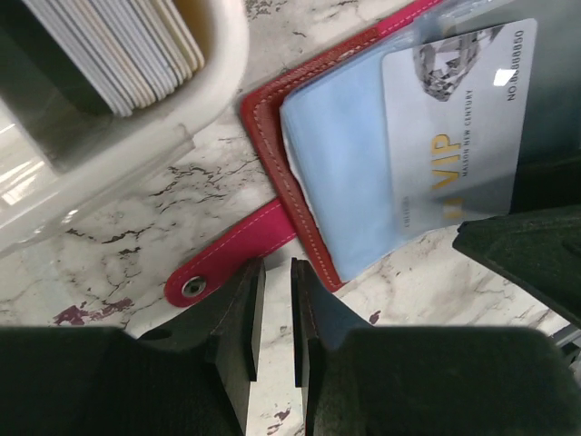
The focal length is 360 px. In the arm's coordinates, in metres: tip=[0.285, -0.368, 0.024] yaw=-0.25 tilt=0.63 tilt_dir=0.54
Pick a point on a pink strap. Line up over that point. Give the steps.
Pink strap: pixel (265, 231)
Spot straight below the gripper: (270, 259)
Gap right in the image: about -0.003 m
Gap up in the image: about 0.016 m
Image right, in the arm's axes = (cos(yaw), sin(yaw)) = (cos(-0.25), sin(-0.25)) = (0.969, -0.247)
Image up, in the arm's axes = (-sin(yaw), cos(yaw)) = (0.247, 0.969)
Move = gap right * image right + gap up * image up = -0.003 * (0.969, -0.247) + 0.016 * (0.247, 0.969) = (0.001, 0.016) m
Target = tip + move = (0.285, -0.368) + (0.001, 0.016) = (0.286, -0.352) m
Distance to move = sqrt(0.001^2 + 0.016^2) = 0.016 m
Lined up to begin with (within 0.02 m)? 0.016 < 0.02, so yes
